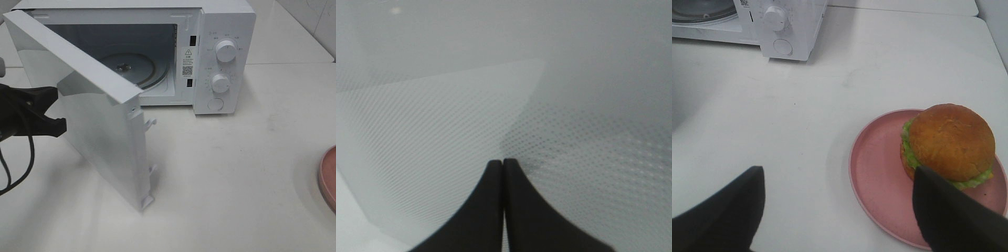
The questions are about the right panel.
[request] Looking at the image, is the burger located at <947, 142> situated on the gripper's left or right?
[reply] Right.
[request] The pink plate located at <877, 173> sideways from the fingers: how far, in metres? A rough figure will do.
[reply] Right 0.06 m.
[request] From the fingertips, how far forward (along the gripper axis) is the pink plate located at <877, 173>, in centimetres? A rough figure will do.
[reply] 21 cm.
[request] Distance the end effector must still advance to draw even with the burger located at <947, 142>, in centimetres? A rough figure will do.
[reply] 17 cm.
